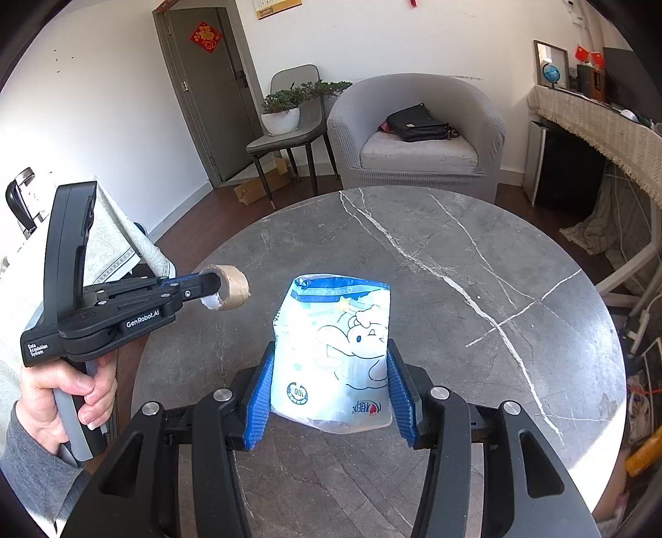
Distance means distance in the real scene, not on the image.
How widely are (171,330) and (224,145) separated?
247.9cm

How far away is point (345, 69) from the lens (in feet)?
3.657

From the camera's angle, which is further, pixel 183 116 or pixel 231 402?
pixel 183 116

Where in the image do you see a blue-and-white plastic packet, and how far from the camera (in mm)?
[339, 343], 112 mm

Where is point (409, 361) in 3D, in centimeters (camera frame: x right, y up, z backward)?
(5.6, -5.8, -16.7)

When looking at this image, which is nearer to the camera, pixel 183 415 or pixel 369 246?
pixel 183 415

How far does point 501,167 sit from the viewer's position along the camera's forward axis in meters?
1.212

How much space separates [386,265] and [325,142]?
1.480 metres

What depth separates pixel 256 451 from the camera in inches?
5.44

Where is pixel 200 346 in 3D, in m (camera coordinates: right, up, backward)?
(-0.123, -0.064, -0.212)

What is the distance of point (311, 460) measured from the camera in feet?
0.427

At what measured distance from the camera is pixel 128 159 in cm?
131.0

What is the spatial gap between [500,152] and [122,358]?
74.28 inches

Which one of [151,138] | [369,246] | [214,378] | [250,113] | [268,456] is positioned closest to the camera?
[268,456]

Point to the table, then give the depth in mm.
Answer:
(455,269), 216 mm

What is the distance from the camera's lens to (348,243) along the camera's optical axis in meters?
0.274

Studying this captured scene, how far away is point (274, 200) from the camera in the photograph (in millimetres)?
1617

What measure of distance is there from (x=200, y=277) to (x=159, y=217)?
2.074 metres

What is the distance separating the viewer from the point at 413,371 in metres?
0.090

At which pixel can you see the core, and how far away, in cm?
[233,287], 19.4 cm
